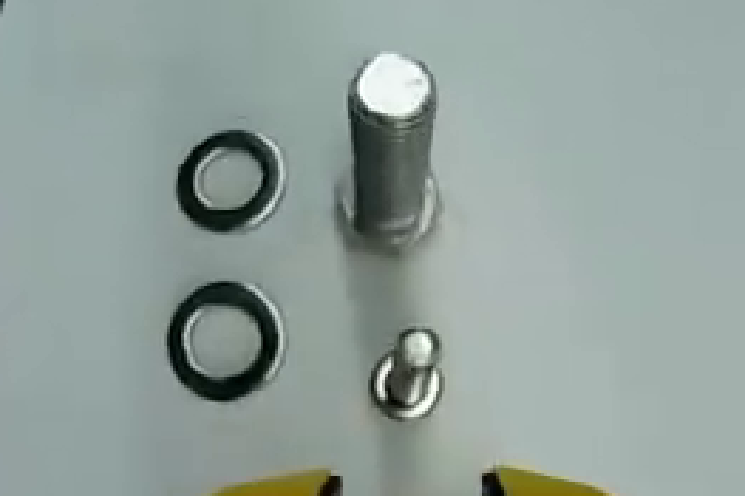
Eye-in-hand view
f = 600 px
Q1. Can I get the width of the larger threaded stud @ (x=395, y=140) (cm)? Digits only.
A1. 1.7

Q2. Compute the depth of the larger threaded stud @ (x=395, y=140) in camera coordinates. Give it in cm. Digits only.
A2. 12.9

